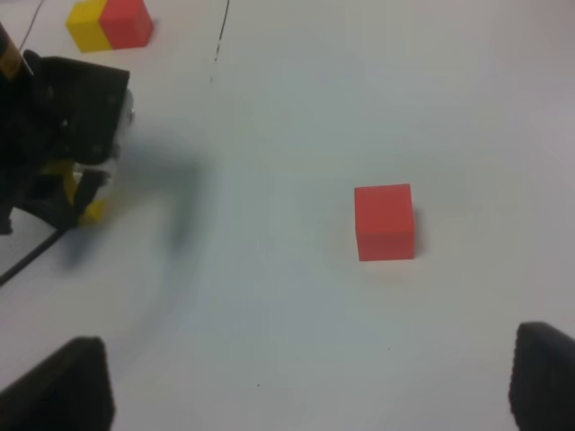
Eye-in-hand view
### Say the depth of the red cube. Measure in centimetres. Roughly is fine.
34

### Is the red cube small enough across to fit a 7.8 centimeters opening?
yes

